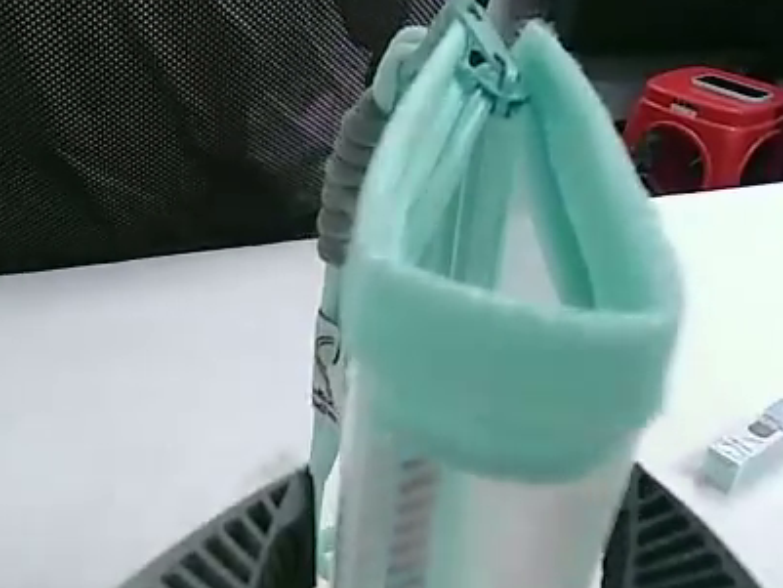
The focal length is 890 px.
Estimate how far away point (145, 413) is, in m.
0.304
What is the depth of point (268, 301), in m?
0.352
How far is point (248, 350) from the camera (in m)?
0.330
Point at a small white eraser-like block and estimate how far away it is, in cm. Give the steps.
Position in the image: (756, 442)
Opposite edges: (742, 429), (771, 468)
Size in pixels = sqrt((771 - 742)^2 + (468 - 429)^2) = 49 px
True size ≈ 1.7 cm
Depth = focal length * true size / size in pixels = 890 * 1.7 / 49 = 30.9 cm
